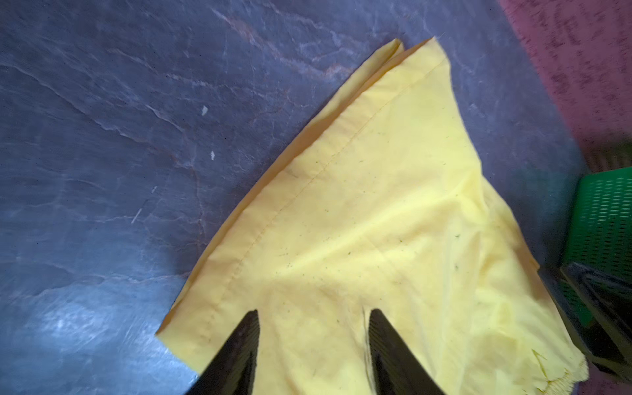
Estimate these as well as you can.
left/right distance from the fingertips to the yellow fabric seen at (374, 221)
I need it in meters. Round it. About 0.06 m to the right, I think.
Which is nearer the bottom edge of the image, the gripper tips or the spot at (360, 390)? The spot at (360, 390) is nearer the bottom of the image than the gripper tips.
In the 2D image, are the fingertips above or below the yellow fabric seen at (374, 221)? The fingertips appear below the yellow fabric seen at (374, 221) in the 2D image.
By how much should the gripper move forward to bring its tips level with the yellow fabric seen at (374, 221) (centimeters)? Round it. About 11 cm, forward only.
